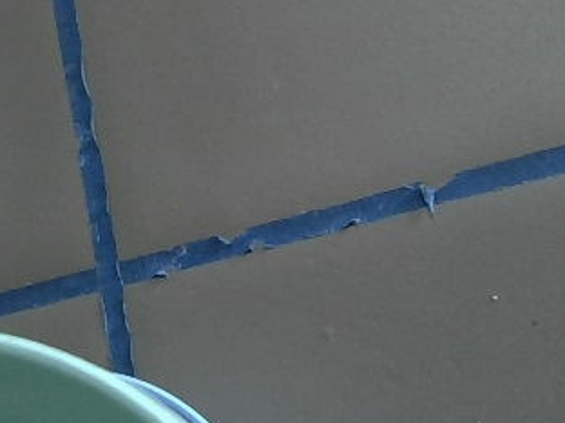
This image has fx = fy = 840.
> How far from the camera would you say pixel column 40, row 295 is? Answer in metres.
0.336 m
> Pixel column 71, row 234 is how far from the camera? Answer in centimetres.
34.0 cm
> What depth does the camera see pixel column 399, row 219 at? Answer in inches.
12.3 in
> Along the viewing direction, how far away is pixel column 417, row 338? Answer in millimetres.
302 mm
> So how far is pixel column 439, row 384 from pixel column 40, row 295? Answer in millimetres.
161 mm
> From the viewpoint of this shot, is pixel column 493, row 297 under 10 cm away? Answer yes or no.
no
